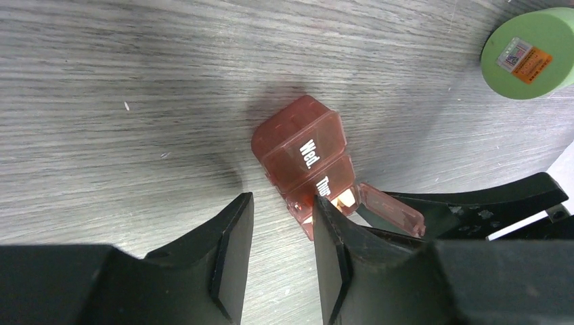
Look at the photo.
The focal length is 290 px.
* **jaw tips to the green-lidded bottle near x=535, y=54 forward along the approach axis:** 7.4 centimetres.
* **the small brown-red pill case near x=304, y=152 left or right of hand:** Right.
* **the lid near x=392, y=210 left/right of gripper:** Right.
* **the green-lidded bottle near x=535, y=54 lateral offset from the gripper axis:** Right 14.8 centimetres.
